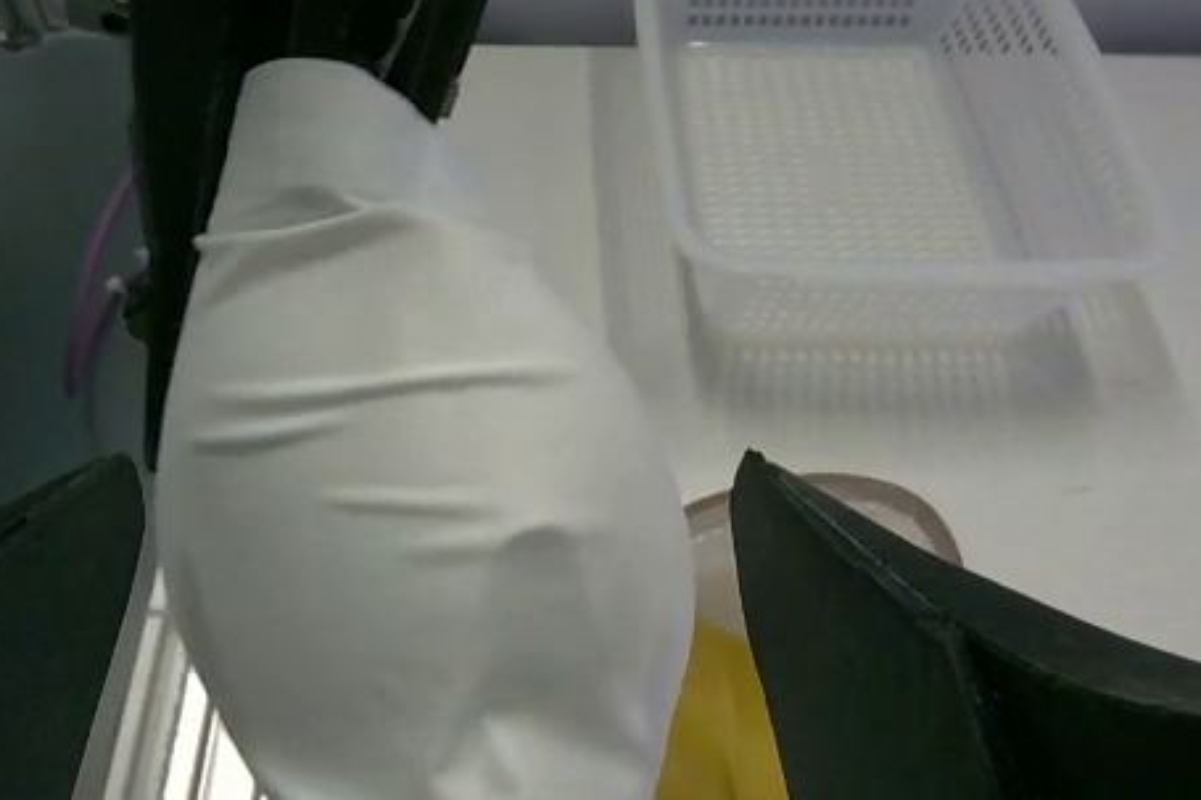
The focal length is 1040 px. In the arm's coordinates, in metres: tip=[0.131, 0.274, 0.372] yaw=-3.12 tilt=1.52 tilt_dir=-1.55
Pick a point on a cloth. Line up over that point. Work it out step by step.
Cloth: pixel (428, 539)
Going straight down, the gripper lands at: (432, 479)
Gap right in the picture ~ 0.001 m
Gap up in the picture ~ -0.012 m
Picture right, in the arm's axes = (cos(yaw), sin(yaw)) = (cos(-3.12), sin(-3.12)) = (-1.000, -0.022)
Picture up, in the arm's axes = (-sin(yaw), cos(yaw)) = (0.022, -1.000)
Move = gap right * picture right + gap up * picture up = 0.001 * (-1.000, -0.022) + (-0.012) * (0.022, -1.000) = (-0.001, 0.012) m
Target = tip + move = (0.131, 0.274) + (-0.001, 0.012) = (0.130, 0.286) m
Distance to move = sqrt((-0.001)**2 + 0.012**2) = 0.012 m
Lined up already (within 0.02 m)? 0.012 < 0.02, so yes
